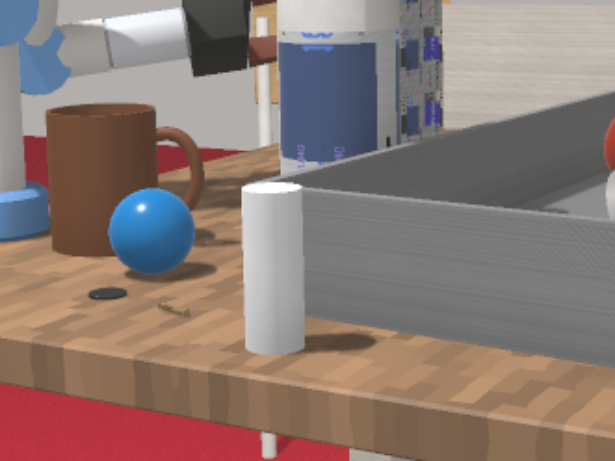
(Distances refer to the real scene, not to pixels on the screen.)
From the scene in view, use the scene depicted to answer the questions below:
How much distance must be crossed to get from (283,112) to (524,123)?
234 millimetres

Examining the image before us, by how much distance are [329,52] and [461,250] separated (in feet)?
0.805

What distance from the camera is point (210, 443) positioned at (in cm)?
268.6

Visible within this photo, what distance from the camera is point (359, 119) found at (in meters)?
0.927

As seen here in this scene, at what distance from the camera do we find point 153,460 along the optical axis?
8.554 feet

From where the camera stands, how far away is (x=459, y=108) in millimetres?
1546

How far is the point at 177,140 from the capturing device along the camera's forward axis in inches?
37.59

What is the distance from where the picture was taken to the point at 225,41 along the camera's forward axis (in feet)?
3.712

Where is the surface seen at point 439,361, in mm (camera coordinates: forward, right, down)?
(699, 68, 68)

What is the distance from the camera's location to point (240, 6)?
1134 mm

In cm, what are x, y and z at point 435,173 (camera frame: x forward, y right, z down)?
(96.8, 9.3, -4.1)

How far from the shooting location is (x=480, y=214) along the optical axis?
2.328 feet

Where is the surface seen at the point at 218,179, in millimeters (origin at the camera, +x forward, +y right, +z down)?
(1254, -83, -48)

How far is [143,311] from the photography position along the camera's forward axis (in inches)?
31.80
